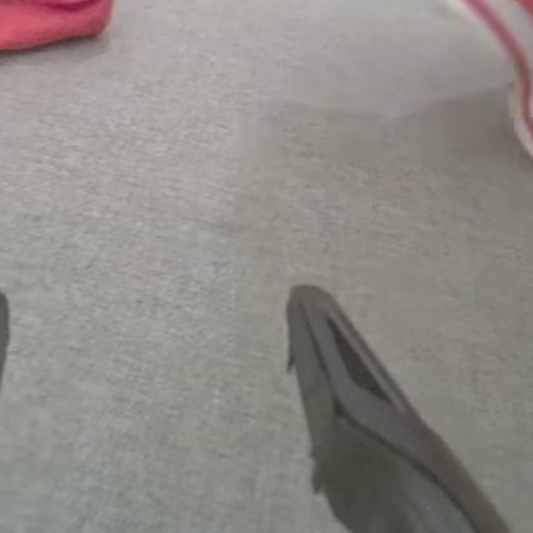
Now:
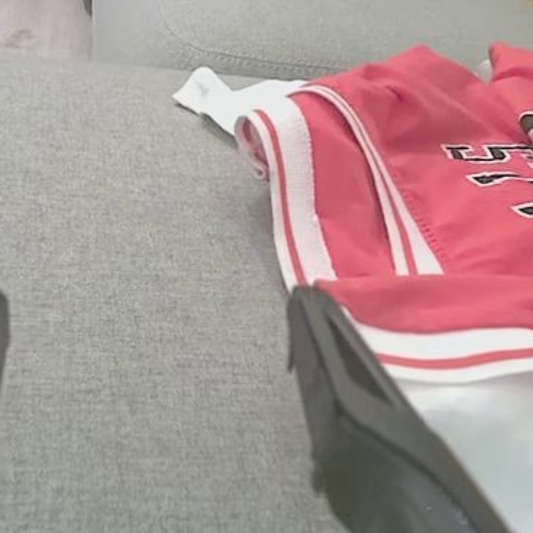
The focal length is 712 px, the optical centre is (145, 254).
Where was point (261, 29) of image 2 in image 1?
hidden
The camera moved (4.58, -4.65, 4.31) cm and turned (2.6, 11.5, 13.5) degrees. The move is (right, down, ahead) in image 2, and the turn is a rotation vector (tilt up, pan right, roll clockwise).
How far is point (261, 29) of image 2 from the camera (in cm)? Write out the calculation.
In image 1: hidden, so can't triangulate
Estimated depth ≈ 65.1 cm
